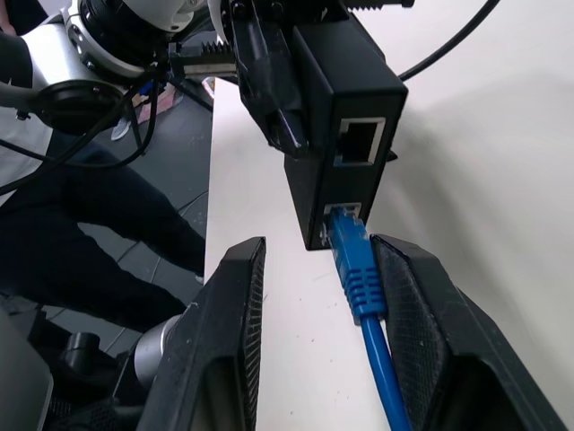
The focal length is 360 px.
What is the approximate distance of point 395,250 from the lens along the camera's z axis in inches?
3.14

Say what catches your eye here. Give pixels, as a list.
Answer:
- blue Ethernet cable (356, 259)

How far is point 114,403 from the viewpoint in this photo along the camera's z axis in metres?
0.314

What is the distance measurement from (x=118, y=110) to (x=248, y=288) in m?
0.254

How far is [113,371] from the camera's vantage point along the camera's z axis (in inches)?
17.15

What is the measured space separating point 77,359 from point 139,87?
339 mm

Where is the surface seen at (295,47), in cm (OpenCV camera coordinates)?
(0.4, -5.0, 10.4)

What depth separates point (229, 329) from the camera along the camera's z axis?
61 mm

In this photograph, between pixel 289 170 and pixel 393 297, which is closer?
pixel 393 297

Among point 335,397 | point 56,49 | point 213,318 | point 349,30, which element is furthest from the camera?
point 56,49

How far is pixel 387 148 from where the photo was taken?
9.9 cm

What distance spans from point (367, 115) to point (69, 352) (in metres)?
0.480

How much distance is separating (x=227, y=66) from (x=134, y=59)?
12.9 cm

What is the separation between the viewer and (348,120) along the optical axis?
91mm

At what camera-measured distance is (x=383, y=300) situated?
0.091m

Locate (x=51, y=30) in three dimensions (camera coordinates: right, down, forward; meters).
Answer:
(-0.165, -0.132, 0.250)

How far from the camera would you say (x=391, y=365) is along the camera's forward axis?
0.258 feet

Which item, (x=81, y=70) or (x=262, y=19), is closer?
(x=262, y=19)
